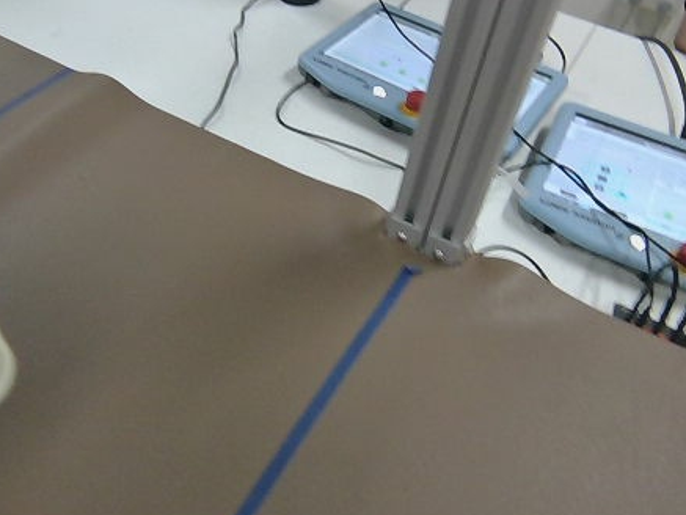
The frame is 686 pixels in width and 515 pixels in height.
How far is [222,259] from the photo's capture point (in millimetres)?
623

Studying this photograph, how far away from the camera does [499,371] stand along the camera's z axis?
576mm

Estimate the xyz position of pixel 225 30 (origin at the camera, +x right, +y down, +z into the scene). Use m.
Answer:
(-0.172, -0.333, 1.037)

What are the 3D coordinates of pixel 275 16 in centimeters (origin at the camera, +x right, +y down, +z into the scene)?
(-10.6, -37.9, 111.4)

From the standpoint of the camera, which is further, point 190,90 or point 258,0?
point 258,0

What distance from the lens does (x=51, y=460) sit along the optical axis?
1.512ft

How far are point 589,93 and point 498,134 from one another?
0.575m

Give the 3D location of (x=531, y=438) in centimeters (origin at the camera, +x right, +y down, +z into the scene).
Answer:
(13.5, 13.0, 53.6)

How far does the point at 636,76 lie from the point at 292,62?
526mm

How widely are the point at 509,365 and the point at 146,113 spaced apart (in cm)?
47.4

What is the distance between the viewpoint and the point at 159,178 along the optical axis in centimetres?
69.8

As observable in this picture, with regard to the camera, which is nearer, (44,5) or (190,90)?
(190,90)

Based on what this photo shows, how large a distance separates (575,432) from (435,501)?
0.423 ft

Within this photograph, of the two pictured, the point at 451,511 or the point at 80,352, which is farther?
the point at 80,352

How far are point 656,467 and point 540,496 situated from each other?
0.322 ft

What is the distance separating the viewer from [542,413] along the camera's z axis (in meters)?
0.555

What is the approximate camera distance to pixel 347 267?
2.086 ft

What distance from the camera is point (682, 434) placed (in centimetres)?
56.1

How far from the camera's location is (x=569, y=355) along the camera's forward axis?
599 millimetres

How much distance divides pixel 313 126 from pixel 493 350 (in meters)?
0.413

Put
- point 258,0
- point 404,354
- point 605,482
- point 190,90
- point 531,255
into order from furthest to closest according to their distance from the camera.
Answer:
point 258,0, point 190,90, point 531,255, point 404,354, point 605,482

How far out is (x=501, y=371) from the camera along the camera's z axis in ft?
1.891

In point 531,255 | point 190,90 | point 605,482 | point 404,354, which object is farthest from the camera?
point 190,90
